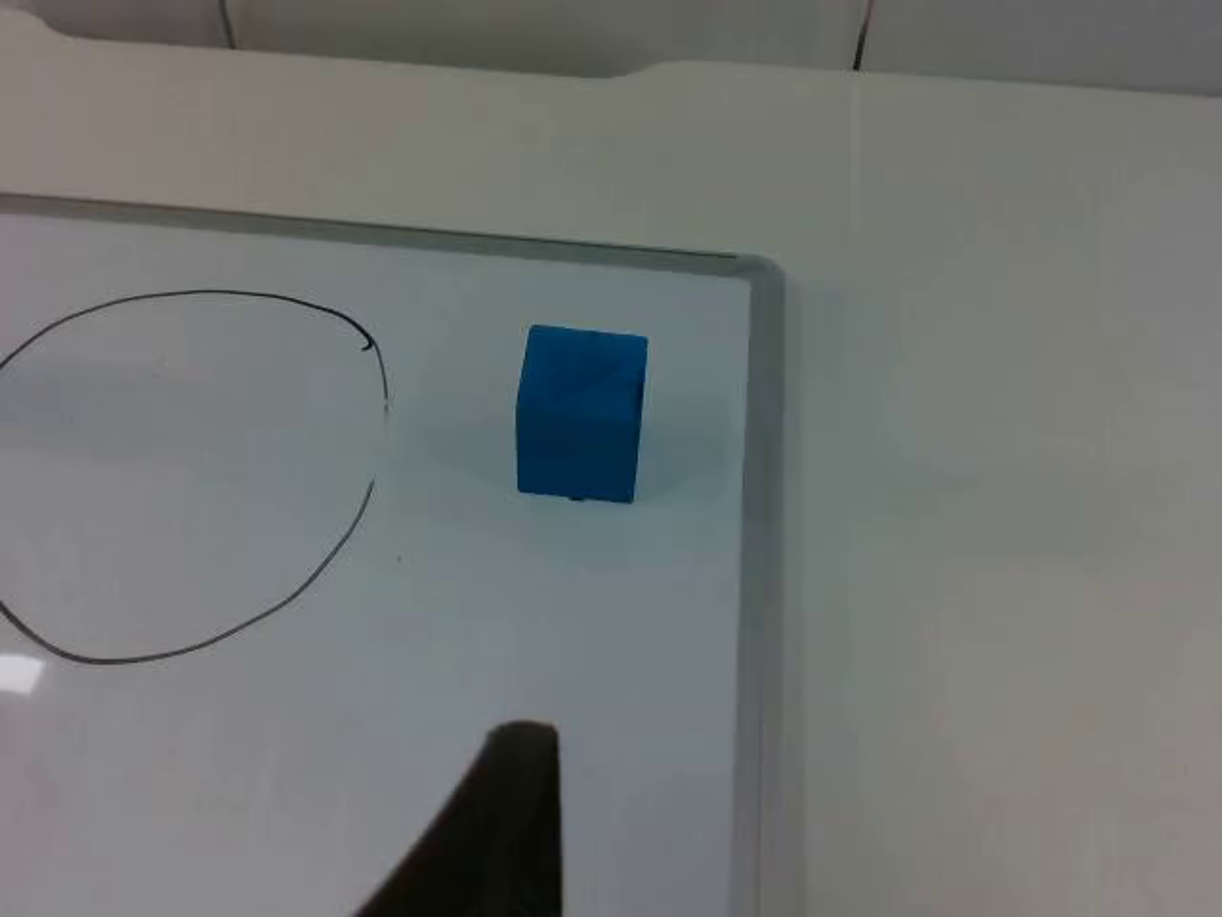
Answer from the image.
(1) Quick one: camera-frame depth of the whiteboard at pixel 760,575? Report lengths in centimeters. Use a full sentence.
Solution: The estimated depth of the whiteboard at pixel 760,575 from the camera is 45.9 centimeters.
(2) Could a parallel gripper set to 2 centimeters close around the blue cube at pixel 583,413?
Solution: no
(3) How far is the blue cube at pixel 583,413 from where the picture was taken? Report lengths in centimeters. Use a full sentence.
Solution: Measured from the camera, the blue cube at pixel 583,413 is 44.3 centimeters away.
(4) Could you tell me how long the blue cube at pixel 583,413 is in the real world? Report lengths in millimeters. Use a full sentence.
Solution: The estimated length of the blue cube at pixel 583,413 is 69 millimeters.
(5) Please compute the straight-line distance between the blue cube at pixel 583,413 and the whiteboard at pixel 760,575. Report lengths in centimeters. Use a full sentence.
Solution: The vector from the blue cube at pixel 583,413 to the whiteboard at pixel 760,575 has a length of 9.6 centimeters.
